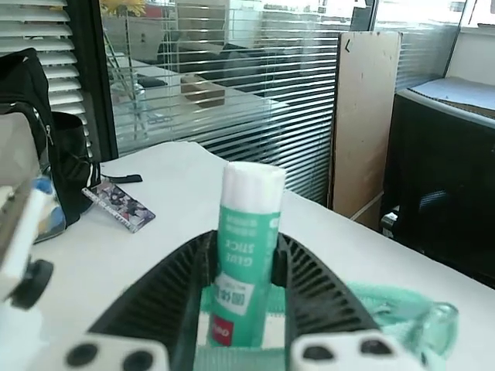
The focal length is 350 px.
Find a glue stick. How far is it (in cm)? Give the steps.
Location: (248, 224)
Endpoints: (218, 252), (272, 259)
Size in the image = √((272 - 218)² + (259 - 252)²) = 54 px
True size ≈ 2.0 cm
Distance = focal length × true size / size in the image = 350 × 2.0 / 54 = 13.0 cm
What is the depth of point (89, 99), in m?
0.64
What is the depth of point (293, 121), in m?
1.10
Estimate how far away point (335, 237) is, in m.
0.52
